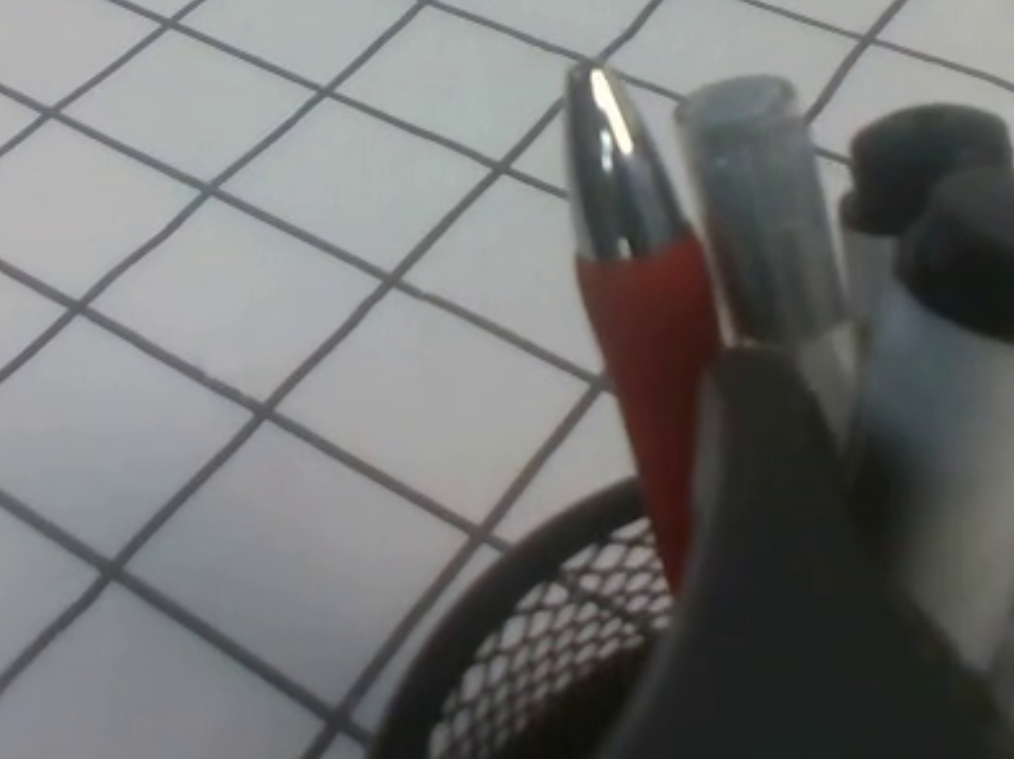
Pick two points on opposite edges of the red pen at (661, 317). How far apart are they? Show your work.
Real span ≈ 1.1 cm
Edge pixels: (597, 336), (713, 302)
Apparent span = √((713 − 597)² + (336 − 302)²) = 121 px
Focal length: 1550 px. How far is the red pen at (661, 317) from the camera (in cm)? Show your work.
Depth = focal length × real span / apparent span = 1550 × 1.1 / 121 = 14.1 cm
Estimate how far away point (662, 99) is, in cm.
34.7
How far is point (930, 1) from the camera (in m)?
0.368
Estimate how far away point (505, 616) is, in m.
0.143
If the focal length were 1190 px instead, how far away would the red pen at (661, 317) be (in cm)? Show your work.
Depth = focal length × real span / apparent span = 1190 × 1.1 / 121 = 10.8 cm
